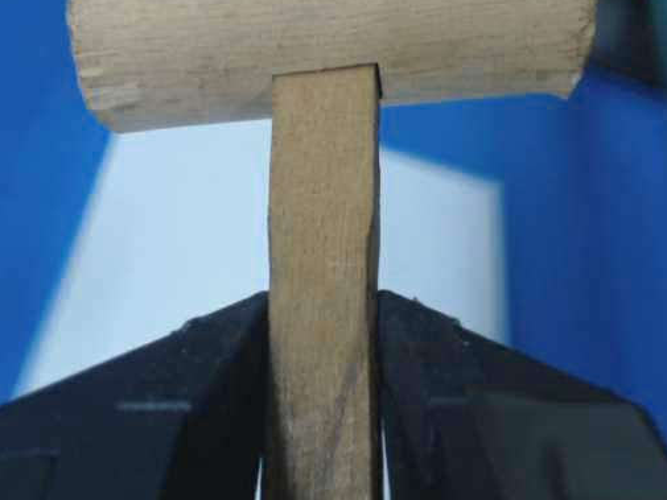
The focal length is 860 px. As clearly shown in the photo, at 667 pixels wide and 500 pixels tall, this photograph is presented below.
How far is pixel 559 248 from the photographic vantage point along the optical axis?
50.7 centimetres

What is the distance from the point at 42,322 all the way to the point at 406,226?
8.00 inches

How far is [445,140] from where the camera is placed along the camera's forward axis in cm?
53.5

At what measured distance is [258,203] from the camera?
458 millimetres

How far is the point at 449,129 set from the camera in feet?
1.78

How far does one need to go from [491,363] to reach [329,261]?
0.05 m

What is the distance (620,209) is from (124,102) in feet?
1.45

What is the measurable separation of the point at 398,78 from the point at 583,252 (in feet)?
1.25

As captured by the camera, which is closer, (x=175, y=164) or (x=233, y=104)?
(x=233, y=104)

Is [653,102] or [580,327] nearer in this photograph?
[580,327]

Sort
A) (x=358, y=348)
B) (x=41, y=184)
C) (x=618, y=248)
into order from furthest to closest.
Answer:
(x=618, y=248) > (x=41, y=184) > (x=358, y=348)

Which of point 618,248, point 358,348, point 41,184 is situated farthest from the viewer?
point 618,248

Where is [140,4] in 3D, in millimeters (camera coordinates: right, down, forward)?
(-35, -44, 155)

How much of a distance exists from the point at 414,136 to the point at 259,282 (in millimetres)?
159

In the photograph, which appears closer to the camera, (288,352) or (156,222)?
(288,352)

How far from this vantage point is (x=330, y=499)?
0.13 m

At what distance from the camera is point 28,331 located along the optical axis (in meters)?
0.37

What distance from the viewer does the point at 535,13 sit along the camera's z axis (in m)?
0.15

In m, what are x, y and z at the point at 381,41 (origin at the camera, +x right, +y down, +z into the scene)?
(0.008, -0.037, 0.153)

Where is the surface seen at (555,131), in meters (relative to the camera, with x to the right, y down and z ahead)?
(0.147, -0.079, 0.573)

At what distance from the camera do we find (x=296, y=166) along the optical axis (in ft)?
0.49

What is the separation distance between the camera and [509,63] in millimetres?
155
